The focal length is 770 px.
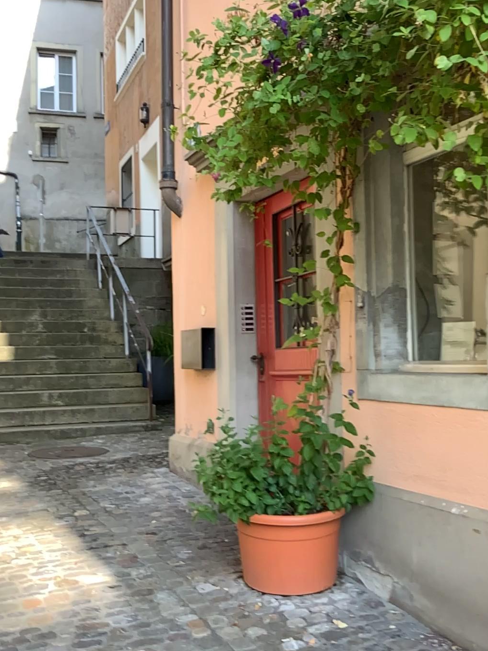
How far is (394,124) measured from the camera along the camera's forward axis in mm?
2463

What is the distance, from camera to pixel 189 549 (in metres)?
3.91

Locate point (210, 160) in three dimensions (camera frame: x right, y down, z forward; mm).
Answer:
(-141, -708, 3287)

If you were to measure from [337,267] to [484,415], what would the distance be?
1.08 meters

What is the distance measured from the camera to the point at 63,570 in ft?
11.8

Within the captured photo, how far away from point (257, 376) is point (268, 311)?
0.42 meters

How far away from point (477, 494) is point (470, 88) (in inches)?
56.8

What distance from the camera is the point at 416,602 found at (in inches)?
122

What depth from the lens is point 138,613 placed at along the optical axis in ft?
10.3

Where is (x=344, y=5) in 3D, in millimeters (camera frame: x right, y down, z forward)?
(386, -1235, 2979)

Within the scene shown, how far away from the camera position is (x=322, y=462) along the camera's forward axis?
3481mm

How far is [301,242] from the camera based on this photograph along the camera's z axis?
4512 millimetres

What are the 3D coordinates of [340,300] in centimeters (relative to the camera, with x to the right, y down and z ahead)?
(45, -12, 361)

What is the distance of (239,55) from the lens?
334 centimetres

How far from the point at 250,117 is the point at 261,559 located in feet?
6.39

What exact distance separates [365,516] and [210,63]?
2.13 metres

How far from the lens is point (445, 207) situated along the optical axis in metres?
3.74
